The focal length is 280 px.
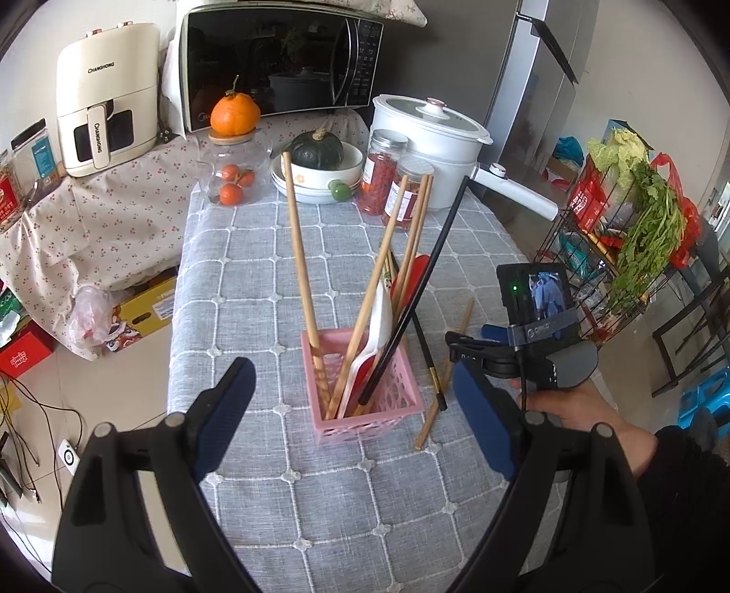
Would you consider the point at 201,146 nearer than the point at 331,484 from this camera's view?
No

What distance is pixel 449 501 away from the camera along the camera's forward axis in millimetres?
202

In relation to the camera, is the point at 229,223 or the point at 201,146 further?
the point at 201,146

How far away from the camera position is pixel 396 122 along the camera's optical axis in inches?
15.87

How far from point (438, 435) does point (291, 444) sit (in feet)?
0.482

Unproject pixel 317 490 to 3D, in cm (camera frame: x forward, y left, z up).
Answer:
(20.1, 3.1, -18.1)

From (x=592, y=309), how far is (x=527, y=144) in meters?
0.565

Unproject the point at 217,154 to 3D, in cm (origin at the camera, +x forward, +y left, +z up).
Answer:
(38.1, 21.9, 21.5)

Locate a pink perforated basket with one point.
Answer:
(365, 411)

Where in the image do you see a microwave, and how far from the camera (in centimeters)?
(278, 64), 40.3 centimeters

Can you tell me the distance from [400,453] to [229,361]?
200 millimetres

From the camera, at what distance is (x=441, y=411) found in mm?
269

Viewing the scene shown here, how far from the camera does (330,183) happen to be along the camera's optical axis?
0.422 meters

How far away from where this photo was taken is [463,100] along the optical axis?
0.570 meters

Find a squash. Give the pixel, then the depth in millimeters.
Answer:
[320, 160], 430 millimeters

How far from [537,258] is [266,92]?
28.00 inches

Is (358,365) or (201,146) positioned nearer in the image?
(358,365)

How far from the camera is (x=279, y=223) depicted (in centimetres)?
42.8

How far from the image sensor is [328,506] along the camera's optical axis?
19.2 centimetres

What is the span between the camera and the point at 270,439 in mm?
228
